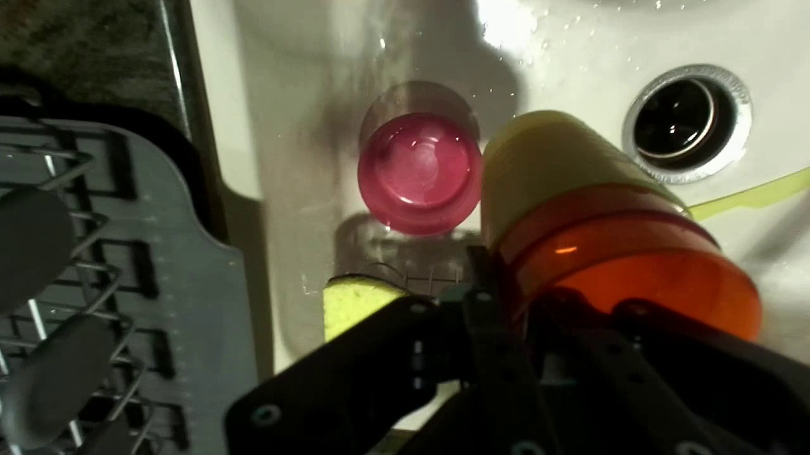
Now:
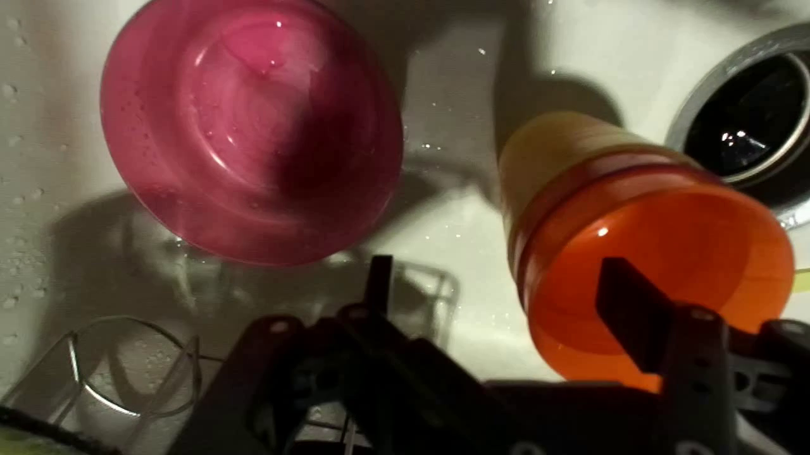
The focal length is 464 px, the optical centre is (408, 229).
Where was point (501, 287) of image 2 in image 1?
hidden
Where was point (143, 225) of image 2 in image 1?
[362, 232]
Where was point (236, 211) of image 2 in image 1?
[406, 217]
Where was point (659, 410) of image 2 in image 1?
on the gripper
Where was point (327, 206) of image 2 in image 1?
[450, 206]
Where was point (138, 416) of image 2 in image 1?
hidden
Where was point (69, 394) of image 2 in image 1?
hidden
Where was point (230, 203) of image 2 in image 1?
[402, 214]
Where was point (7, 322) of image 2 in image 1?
[326, 274]
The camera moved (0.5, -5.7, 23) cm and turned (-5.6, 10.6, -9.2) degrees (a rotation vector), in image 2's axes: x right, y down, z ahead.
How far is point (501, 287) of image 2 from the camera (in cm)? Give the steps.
In image 1: hidden, so can't triangulate
Depth by eye: about 27.8 cm
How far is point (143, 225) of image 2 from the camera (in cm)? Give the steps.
In image 1: (362, 232)
Lens distortion: small
Corrected for the turn = (362, 232) rotated by (5.6, -10.6, 9.2) degrees = (276, 171)
Disparity in x = 276 - 143 = 133 px
Pixels from centre = 276 - 408 = -132 px
Depth = (focal length * move right - pixels from centre * move ahead) / disparity = (464 * 0.5 - (-132) * 23) / 133 = (232 - (-3036)) / 133 = 3268 / 133 = 24.6 cm
